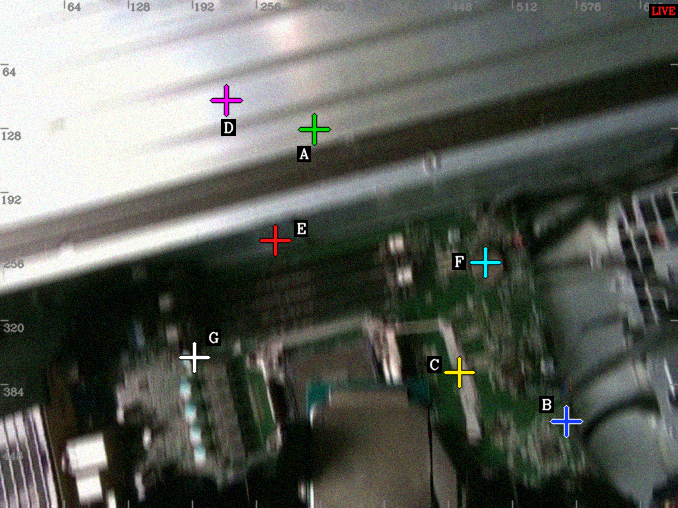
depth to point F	0.266 metres
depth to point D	0.305 metres
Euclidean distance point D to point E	0.136 metres
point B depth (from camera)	0.260 metres
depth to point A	0.302 metres
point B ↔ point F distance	0.111 metres
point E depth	0.235 metres
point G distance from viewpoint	0.272 metres
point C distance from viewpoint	0.266 metres
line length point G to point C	0.171 metres
